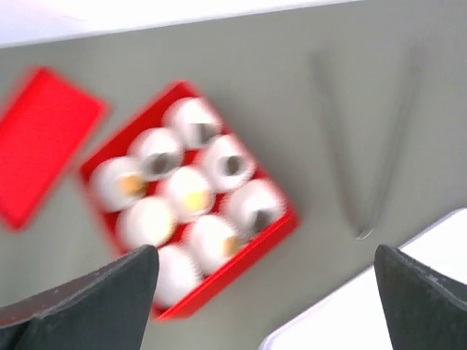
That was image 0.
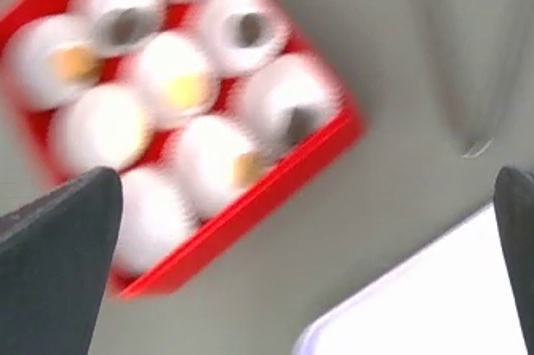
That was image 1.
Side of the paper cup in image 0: left.
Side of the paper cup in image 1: left.
